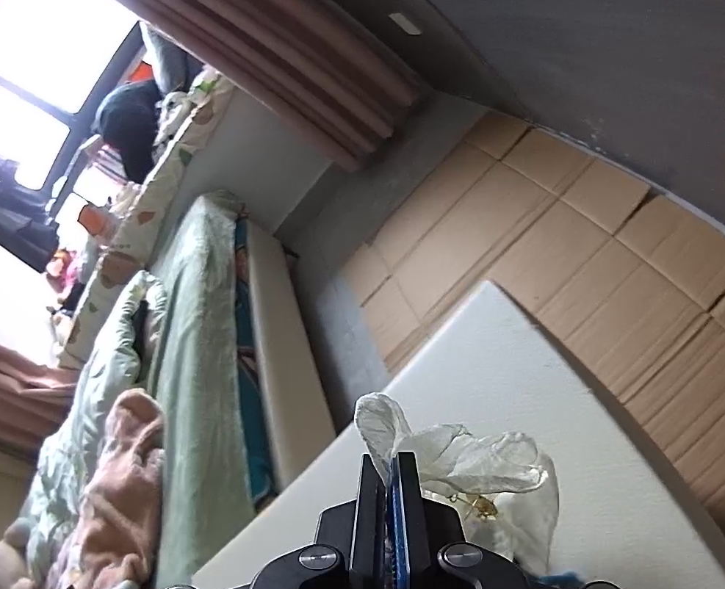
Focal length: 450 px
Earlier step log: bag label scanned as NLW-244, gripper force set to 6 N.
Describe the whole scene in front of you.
You are looking at a bedroom from a tilted angle, with your gripper over a white surface that has a crumpled white bag on it. A bed with pale green bedding and a pinkish-brown blanket is on the left, beside a bright window with a cluttered sill and pink curtains. Flattened cardboard covers part of the grey floor.
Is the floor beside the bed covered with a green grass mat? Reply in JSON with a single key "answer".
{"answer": "no"}
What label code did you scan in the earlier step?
NLW-244
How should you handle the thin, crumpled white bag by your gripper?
Pinch it gently and lift it slowly so the thin material doesn't tear or spill anything inside.
If I'm looking through this camera, how far away is the white translucent pouch @ (469, 464)? Tell me briefly.
About 132 millimetres from the camera.
